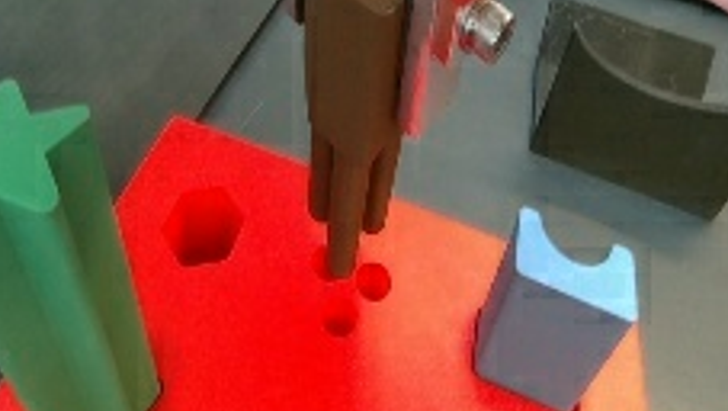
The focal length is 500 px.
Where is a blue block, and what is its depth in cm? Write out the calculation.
Location: (550, 322)
Opposite edges: (524, 392), (578, 266)
Size in the image = sqrt((578 - 524)**2 + (392 - 266)**2) = 137 px
True size ~ 4.8 cm
Depth = focal length * true size / size in the image = 500 * 4.8 / 137 = 17.5 cm
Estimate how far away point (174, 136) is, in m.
0.25
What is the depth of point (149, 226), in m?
0.22
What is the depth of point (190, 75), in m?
0.32
